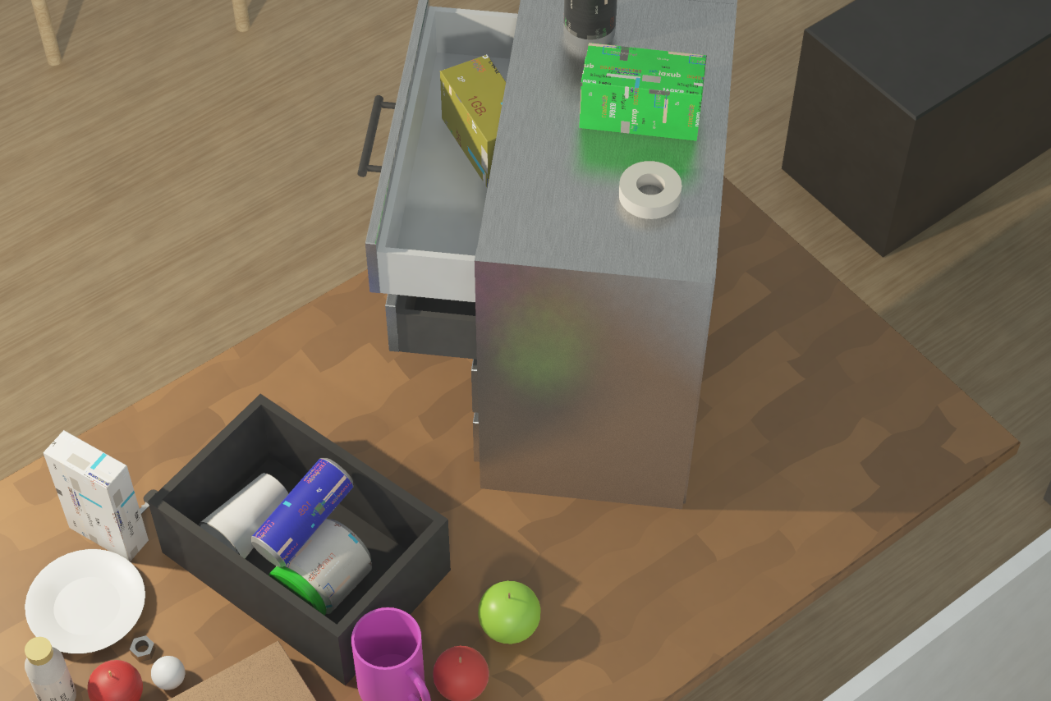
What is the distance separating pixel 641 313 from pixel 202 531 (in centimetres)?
59.0

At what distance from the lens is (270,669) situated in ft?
7.491

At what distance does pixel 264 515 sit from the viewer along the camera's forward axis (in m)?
2.393

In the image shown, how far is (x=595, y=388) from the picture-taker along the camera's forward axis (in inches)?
89.71

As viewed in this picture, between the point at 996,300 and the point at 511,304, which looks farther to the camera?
the point at 996,300

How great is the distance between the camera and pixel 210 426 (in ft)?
8.328

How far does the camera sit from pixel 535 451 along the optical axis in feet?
7.875

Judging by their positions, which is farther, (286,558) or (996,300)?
(996,300)

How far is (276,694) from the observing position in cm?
226.4

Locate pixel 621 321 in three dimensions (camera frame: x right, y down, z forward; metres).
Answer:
(0.107, -0.033, 2.170)

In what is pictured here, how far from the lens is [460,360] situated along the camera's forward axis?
2.604 m

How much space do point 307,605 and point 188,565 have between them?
22.2 cm

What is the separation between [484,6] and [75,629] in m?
1.985

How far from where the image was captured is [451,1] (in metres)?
3.989

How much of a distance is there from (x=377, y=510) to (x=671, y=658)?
403 mm

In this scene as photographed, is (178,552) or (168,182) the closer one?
(178,552)

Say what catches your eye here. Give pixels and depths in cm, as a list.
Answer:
- ball (167, 672): 228.3 cm
- plate (84, 601): 237.8 cm

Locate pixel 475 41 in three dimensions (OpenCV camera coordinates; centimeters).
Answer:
(-6.2, -38.7, 243.3)
